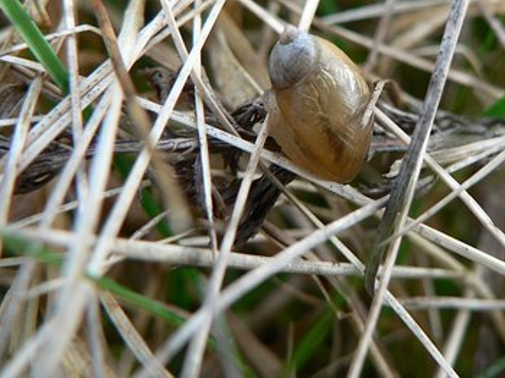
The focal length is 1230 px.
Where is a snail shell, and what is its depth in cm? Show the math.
Pixel: (318, 106)
Endpoints: (290, 28), (344, 181)
Span in pixels = sqrt((344 - 290)^2 + (181 - 28)^2) = 162 px
Physical span ≈ 1.2 cm
Depth = focal length * physical span / span in pixels = 1230 * 1.2 / 162 = 9.1 cm
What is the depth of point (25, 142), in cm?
9.2
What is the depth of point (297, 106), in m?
0.094
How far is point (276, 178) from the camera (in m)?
0.096
